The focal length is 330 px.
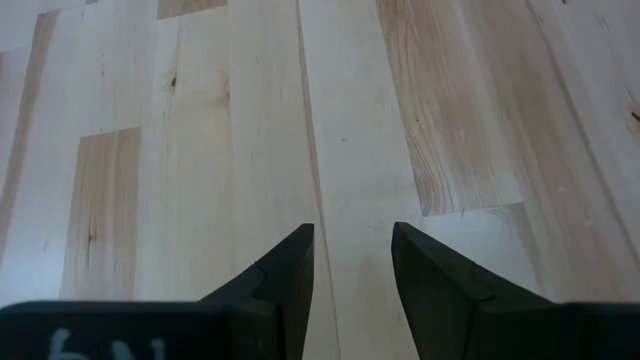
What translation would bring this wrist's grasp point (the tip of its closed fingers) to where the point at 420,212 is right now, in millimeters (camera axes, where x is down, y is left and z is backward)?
(-5, -33, -35)

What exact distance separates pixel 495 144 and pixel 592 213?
0.047 m

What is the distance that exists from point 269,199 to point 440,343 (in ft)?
0.338

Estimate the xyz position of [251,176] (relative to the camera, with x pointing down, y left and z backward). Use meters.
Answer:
(-0.003, 0.035, -0.161)

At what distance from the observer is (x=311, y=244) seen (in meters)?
0.088

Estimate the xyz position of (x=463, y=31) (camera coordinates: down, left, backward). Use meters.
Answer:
(-0.079, -0.074, -0.169)

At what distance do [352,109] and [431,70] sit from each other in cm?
4.5

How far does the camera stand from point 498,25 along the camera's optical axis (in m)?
0.167

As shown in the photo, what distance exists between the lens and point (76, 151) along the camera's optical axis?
180 millimetres

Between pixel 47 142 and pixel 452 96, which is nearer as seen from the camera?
pixel 452 96

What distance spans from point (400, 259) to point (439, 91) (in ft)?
0.328

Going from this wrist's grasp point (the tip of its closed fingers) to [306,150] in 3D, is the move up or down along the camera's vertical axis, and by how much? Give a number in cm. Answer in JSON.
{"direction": "up", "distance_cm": 3.4}

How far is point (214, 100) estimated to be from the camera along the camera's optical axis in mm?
178

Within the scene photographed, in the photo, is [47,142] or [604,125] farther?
[47,142]

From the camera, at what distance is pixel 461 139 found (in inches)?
5.99

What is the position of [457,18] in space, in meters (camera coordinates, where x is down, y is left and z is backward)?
(-0.087, -0.072, -0.172)

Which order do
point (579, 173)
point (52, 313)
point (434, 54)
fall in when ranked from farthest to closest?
point (434, 54) → point (579, 173) → point (52, 313)

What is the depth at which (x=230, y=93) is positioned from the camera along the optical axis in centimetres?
17.8

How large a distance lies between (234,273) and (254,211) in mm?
30

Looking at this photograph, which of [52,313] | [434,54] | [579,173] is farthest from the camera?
[434,54]

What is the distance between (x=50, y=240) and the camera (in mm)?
166

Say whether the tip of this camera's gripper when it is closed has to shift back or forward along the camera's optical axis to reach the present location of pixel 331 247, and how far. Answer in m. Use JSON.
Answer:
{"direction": "forward", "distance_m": 0.036}

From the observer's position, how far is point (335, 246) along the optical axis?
145 mm

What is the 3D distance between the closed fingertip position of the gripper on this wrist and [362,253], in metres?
0.037

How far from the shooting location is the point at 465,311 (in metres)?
0.062

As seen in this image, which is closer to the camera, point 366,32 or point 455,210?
point 455,210

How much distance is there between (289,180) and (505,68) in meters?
0.120
